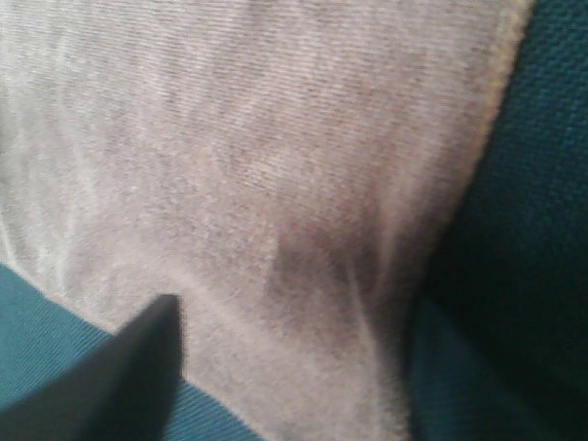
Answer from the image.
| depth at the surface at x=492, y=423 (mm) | 80 |
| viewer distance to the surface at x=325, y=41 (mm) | 104 |
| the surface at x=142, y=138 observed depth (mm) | 142 |
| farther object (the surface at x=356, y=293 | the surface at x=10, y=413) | surface at x=356, y=293 |
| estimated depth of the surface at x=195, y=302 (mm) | 145 |
